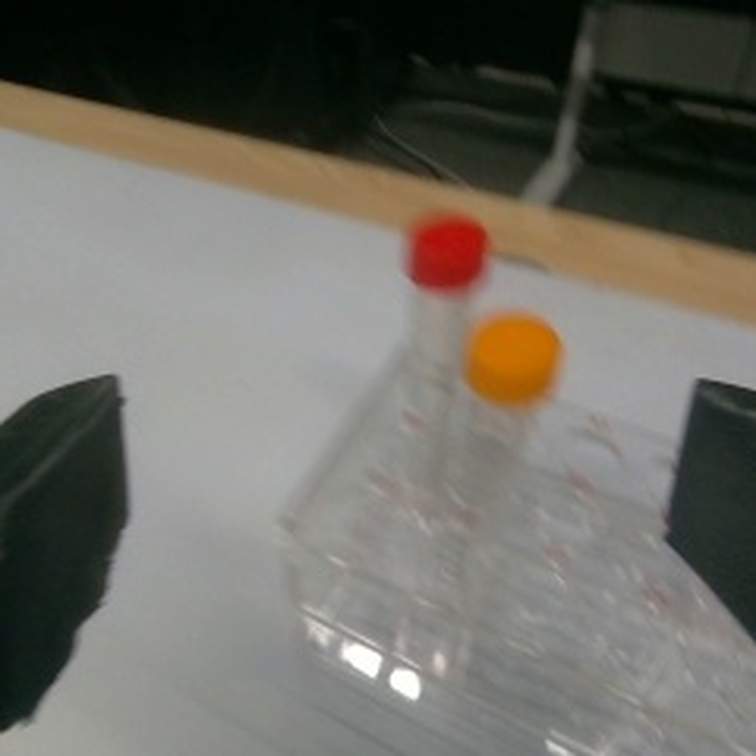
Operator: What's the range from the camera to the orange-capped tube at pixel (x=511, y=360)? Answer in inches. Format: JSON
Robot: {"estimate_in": 5.7}
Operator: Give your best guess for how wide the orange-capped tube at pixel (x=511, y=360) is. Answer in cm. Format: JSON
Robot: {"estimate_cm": 1.7}
